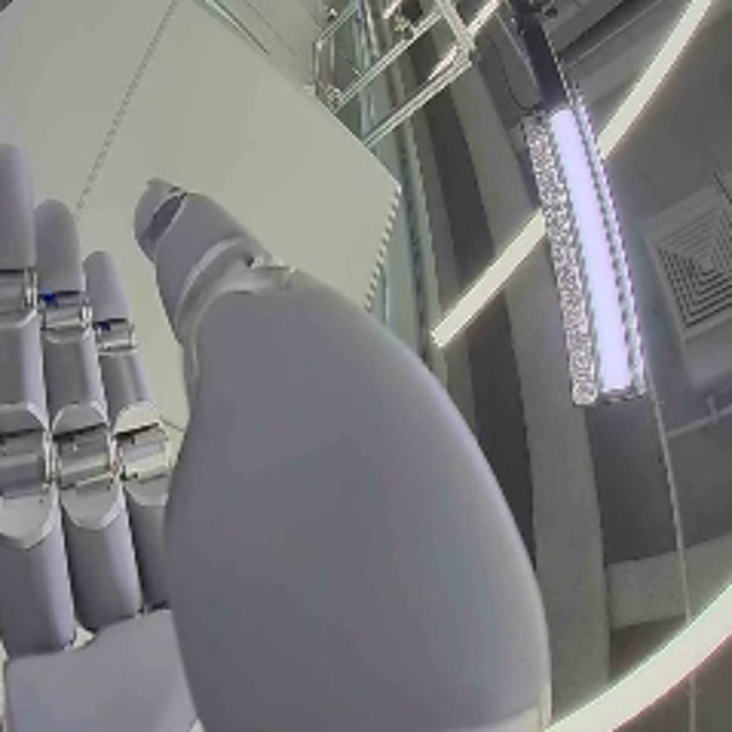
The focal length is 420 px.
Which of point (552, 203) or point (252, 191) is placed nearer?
point (552, 203)

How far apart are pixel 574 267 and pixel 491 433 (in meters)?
1.820

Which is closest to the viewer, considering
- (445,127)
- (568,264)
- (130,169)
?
(568,264)

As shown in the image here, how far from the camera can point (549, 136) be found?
62.7 cm

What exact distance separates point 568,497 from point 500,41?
8.432ft

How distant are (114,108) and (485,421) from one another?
2.145 m

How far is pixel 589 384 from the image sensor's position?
0.581 m

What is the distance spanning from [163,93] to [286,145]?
1.285ft

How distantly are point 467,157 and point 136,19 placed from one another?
2420 mm

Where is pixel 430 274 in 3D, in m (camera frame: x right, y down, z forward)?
(0.419, -0.457, 2.678)

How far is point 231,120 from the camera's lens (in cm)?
110.0

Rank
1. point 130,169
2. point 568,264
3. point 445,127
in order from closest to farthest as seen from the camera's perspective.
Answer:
point 568,264 < point 130,169 < point 445,127

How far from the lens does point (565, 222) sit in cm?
61.5

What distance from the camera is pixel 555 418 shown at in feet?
7.095

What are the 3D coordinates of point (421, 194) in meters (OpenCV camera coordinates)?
(0.421, -0.945, 2.894)

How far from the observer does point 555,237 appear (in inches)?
24.35

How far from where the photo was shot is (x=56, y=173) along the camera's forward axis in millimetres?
854

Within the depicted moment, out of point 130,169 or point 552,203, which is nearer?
point 552,203

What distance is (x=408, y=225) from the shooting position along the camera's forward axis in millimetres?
2867

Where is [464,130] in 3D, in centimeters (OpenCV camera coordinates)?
(78.9, -134.9, 293.7)

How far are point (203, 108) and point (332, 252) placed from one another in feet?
1.826

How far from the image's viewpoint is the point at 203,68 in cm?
102.9
